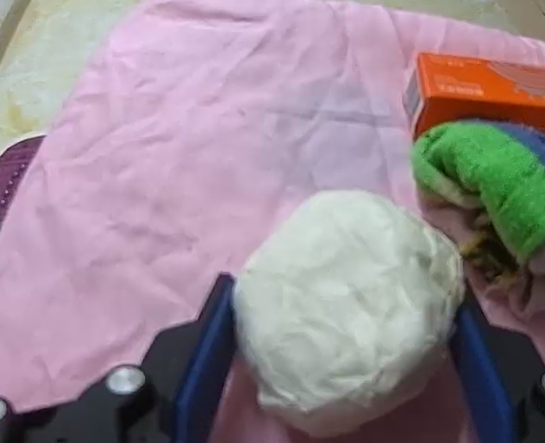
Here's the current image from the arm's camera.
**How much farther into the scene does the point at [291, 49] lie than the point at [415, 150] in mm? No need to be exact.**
That's about 50 millimeters.

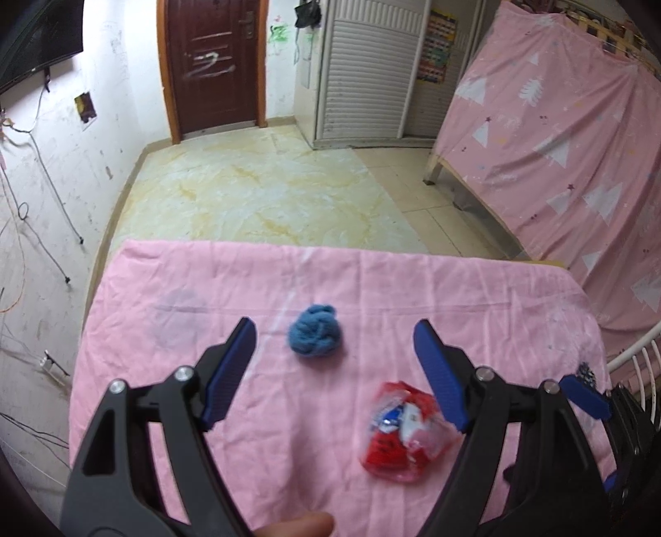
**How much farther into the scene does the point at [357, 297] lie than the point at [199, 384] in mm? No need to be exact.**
That's about 131 millimeters.

